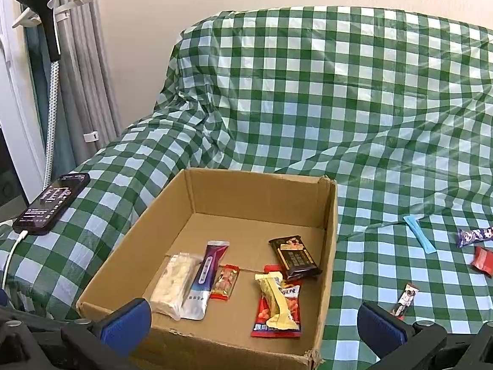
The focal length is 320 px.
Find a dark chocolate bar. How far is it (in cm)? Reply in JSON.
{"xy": [295, 257], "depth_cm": 46.9}
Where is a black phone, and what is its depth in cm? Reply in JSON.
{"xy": [52, 203], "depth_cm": 41.1}
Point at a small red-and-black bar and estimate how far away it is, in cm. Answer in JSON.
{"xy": [407, 298], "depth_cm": 43.7}
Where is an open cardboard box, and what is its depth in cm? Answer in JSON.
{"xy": [215, 351], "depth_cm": 28.1}
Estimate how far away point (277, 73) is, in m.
0.713
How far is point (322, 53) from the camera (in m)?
0.667
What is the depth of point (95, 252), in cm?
40.9
